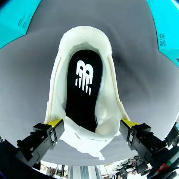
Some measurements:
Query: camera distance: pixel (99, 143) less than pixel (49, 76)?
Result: Yes.
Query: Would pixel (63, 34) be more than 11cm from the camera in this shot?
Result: Yes.
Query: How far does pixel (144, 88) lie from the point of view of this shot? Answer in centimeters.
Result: 19.4cm.
